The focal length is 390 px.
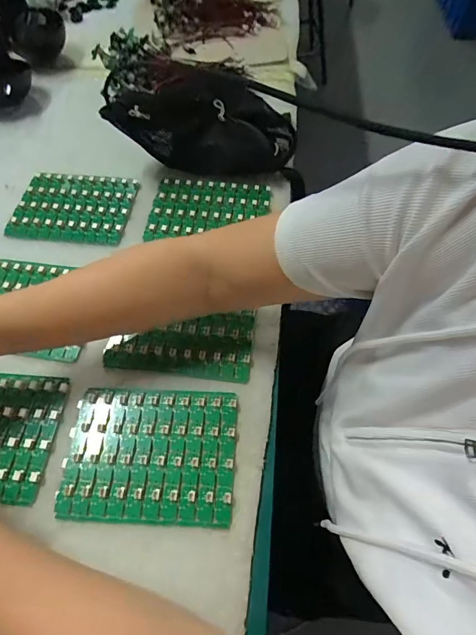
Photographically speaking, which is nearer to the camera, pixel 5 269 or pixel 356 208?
pixel 356 208

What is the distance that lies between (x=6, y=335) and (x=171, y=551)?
248 millimetres

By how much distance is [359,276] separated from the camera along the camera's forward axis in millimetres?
289

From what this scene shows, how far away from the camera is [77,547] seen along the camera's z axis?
363mm

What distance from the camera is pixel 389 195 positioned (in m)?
0.25

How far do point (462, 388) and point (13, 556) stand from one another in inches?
13.38

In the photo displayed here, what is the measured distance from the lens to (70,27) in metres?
0.82

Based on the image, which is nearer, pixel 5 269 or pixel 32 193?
pixel 5 269

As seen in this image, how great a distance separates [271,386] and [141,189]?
350 mm

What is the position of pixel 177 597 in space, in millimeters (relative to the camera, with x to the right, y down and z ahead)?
(-53, 243, 345)

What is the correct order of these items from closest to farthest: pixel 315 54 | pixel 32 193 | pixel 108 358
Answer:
pixel 108 358, pixel 32 193, pixel 315 54

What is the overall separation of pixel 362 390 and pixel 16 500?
1.124ft

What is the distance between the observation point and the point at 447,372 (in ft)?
0.83

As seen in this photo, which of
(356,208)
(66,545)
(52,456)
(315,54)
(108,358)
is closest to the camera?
(356,208)

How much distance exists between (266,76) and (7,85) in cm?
46.8

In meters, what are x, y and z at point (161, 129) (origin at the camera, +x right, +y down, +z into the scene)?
(-0.111, -0.274, 0.561)

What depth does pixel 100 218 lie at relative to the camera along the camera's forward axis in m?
0.55

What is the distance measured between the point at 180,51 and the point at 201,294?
0.61 meters

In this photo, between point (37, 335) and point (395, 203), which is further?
point (37, 335)

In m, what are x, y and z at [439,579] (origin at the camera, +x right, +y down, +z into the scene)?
(0.121, 0.157, 0.236)

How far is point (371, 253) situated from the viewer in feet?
0.88

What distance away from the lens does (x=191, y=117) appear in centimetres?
54.6

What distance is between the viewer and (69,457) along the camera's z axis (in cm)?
39.6
